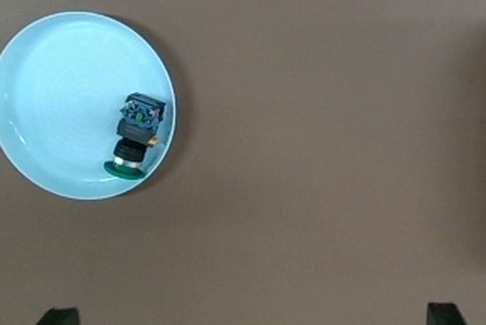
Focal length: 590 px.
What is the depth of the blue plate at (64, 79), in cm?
58.0
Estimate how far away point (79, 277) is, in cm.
61.3
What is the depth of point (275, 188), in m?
0.587
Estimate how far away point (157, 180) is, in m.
0.592
